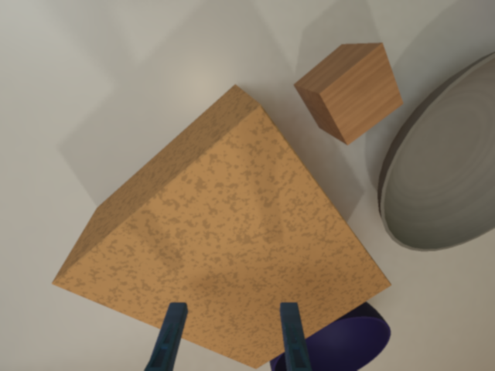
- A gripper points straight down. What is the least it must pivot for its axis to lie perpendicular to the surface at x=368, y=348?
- 85°
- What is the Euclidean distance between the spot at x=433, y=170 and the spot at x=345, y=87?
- 0.164 m
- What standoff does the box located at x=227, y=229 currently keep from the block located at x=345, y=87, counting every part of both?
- 0.032 m
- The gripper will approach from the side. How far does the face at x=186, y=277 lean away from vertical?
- 90°
